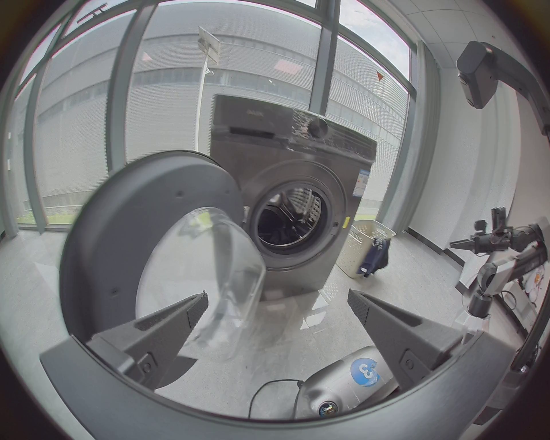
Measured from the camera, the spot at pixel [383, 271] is 103.8 cm away.
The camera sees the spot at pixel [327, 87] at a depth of 84.0 cm.
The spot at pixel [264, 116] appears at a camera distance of 33.2 cm.
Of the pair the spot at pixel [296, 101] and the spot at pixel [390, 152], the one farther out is the spot at pixel [390, 152].
